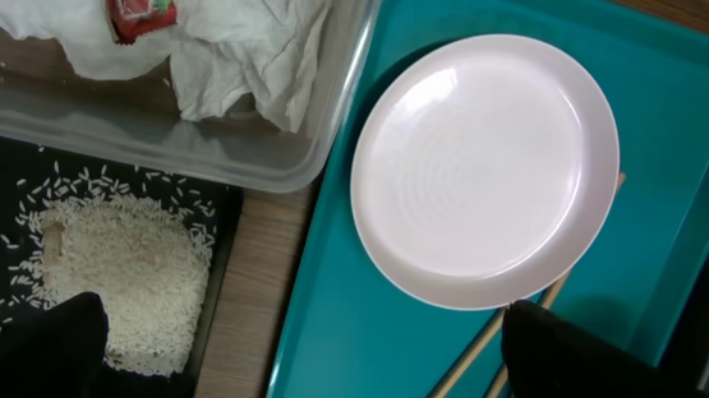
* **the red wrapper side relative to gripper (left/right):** left
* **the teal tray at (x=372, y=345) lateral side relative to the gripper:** right
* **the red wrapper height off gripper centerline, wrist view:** up by 0.05 metres
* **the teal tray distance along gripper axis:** 0.15 metres
